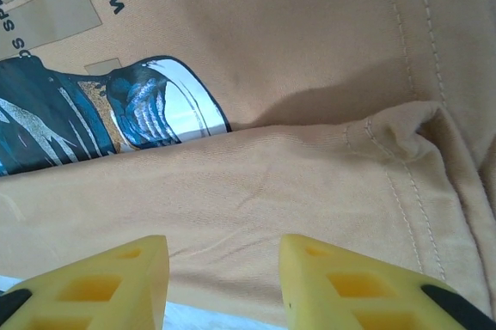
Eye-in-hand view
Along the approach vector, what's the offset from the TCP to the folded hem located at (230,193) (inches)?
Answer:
Roughly 2.0 in.
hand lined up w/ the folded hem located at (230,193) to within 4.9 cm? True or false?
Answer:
True.
